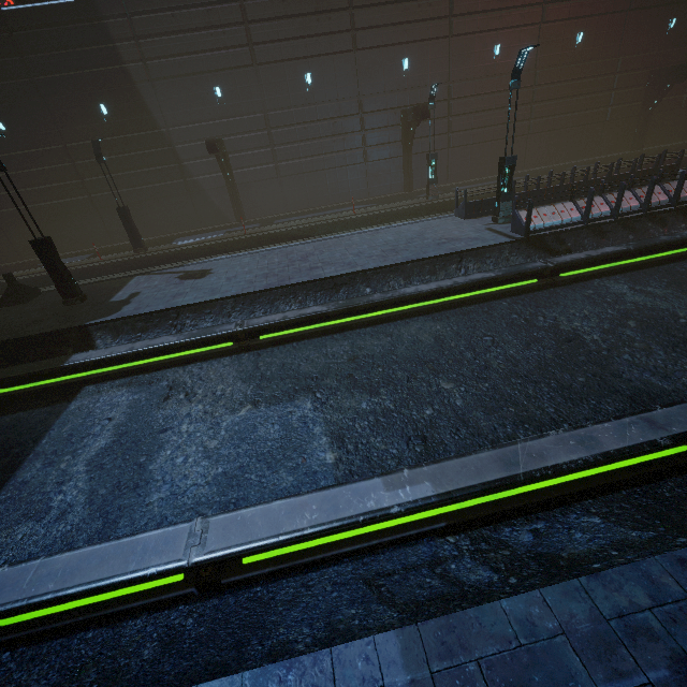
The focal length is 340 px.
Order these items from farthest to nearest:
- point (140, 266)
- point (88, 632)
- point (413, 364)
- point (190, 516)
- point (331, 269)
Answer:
point (140, 266), point (331, 269), point (413, 364), point (190, 516), point (88, 632)

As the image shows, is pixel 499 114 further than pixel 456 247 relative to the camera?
Yes

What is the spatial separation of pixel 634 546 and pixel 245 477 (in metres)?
5.78

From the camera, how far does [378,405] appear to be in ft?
24.9

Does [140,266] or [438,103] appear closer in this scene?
[140,266]

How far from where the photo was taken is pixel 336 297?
1185cm

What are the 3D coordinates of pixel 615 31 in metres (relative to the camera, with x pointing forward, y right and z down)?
(22.50, 17.82, -20.43)

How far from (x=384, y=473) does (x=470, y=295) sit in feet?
25.2

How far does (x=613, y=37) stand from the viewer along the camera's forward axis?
2262 cm

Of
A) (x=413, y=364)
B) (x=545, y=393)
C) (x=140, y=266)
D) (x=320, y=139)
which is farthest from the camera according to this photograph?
(x=320, y=139)

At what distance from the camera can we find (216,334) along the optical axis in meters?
10.1

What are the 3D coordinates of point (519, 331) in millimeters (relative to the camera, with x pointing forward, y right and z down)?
(9297, 4750, -334)

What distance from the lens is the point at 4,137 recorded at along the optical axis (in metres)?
19.9

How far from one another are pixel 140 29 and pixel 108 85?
339 cm

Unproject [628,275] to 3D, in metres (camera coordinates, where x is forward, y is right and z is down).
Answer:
(11.18, 9.28, -2.22)

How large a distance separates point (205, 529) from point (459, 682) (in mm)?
3499

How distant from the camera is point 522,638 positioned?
10.1ft

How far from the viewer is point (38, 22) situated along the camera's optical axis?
17.7 meters

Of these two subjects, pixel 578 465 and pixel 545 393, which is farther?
pixel 545 393

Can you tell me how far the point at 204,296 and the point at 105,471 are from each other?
6459mm

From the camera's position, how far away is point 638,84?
949 inches

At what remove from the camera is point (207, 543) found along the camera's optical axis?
4.64 metres

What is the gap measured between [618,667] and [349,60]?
26.9 meters
